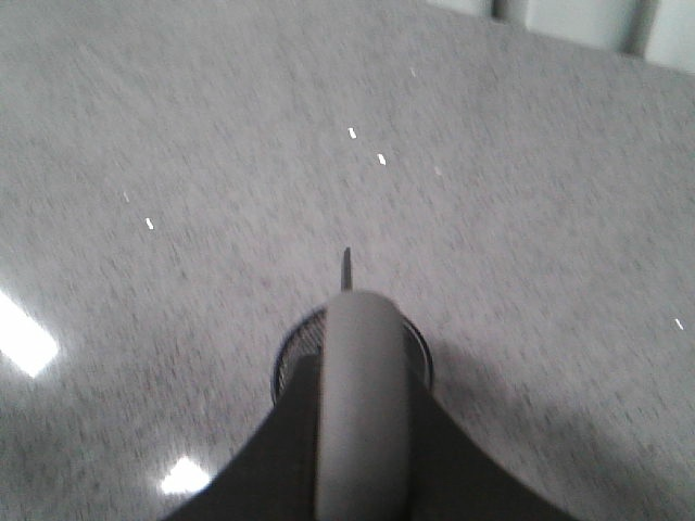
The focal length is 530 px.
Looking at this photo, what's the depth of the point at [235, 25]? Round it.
0.62 metres
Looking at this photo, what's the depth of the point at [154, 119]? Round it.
0.56 metres
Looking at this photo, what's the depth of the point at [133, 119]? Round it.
0.57 metres
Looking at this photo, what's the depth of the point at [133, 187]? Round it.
0.52 metres
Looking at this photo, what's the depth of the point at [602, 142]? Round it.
0.46 metres
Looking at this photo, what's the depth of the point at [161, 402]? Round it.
0.40 metres
